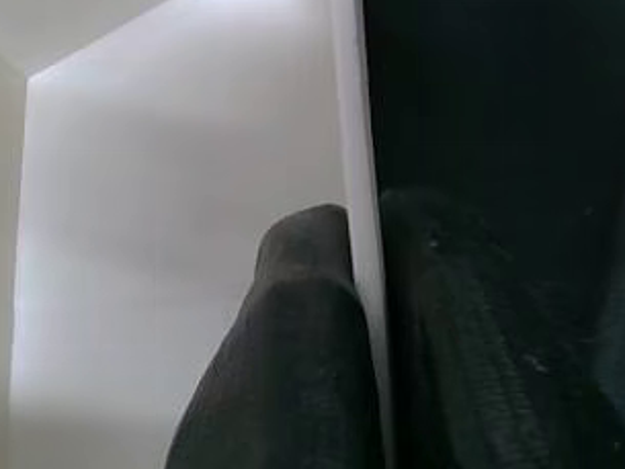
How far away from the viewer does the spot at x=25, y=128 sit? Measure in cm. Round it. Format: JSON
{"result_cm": 15}
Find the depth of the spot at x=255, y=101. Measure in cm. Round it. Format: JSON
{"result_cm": 14}
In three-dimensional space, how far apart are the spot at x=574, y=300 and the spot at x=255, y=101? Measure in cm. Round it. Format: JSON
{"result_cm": 6}
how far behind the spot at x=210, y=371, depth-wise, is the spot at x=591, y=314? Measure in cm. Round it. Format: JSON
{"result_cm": 4}
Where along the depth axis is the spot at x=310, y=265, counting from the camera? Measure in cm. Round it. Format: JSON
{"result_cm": 7}
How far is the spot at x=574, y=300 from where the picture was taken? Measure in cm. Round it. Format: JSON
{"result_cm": 11}
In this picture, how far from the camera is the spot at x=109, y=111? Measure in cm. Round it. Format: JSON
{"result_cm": 14}
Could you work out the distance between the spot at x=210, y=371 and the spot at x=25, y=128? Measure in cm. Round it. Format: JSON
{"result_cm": 9}
